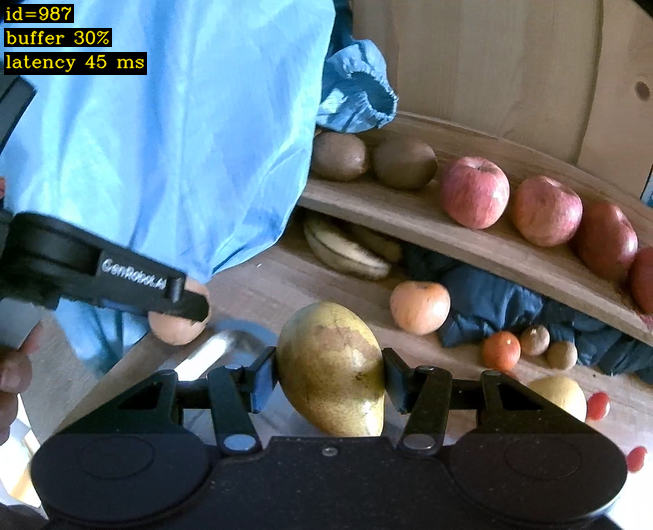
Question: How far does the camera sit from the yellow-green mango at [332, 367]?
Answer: 11.1 centimetres

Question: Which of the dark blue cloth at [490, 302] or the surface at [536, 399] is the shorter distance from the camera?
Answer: the surface at [536, 399]

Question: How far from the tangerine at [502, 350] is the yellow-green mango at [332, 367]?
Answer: 15.9 centimetres

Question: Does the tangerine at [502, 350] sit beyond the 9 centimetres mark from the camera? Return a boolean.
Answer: true

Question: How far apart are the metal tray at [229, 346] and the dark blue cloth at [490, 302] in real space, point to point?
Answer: 21.0 centimetres

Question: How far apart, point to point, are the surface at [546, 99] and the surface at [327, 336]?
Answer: 29.8 centimetres

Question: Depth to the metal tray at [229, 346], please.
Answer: 22.4 centimetres

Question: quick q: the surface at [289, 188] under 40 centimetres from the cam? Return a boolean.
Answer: true

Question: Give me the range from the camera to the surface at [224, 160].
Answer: 23.6 centimetres

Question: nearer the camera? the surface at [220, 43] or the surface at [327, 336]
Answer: the surface at [327, 336]

